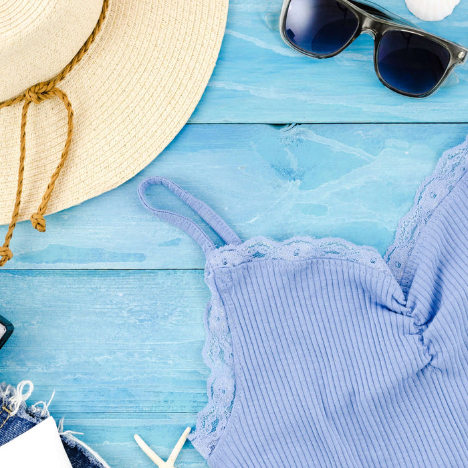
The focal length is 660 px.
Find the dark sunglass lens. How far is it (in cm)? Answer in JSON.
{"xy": [411, 61], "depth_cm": 47.7}
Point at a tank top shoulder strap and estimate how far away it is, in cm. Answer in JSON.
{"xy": [184, 219], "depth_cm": 49.3}
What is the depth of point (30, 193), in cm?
48.6
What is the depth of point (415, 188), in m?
0.500
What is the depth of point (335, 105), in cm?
50.0
